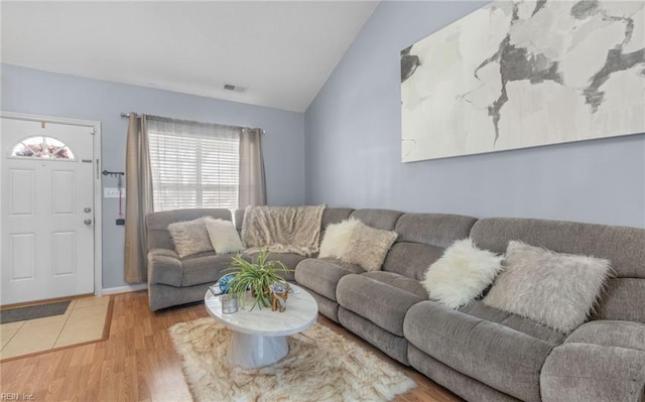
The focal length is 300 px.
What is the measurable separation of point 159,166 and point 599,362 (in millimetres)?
4053

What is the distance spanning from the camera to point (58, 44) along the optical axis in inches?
113

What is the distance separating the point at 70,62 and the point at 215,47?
146 cm

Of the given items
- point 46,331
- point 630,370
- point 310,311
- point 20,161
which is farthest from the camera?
point 20,161

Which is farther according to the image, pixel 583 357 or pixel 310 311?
pixel 310 311

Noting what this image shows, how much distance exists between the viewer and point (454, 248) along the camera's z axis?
2082 millimetres

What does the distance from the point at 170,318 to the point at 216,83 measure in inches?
108

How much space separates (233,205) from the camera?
416 centimetres

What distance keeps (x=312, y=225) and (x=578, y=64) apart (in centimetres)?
271

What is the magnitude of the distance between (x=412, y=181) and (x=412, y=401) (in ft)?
6.17

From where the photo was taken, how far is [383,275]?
2432mm

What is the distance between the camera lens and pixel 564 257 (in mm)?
1624

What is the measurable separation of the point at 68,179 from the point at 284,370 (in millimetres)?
3131

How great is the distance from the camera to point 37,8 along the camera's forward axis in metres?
2.52

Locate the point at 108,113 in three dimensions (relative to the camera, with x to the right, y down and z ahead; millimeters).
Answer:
(-2427, -994, 3371)

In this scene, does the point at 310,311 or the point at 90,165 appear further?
the point at 90,165

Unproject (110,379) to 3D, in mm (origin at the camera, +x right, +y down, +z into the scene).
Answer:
(-1283, 1079, 1799)

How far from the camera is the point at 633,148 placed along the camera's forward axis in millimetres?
1637

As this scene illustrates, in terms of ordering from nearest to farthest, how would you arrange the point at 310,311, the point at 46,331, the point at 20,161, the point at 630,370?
the point at 630,370 < the point at 310,311 < the point at 46,331 < the point at 20,161

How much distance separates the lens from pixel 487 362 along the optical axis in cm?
137

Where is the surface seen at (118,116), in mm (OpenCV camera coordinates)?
(-2345, -973, 3418)

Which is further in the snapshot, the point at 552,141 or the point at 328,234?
the point at 328,234

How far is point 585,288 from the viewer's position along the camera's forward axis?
1.49 meters
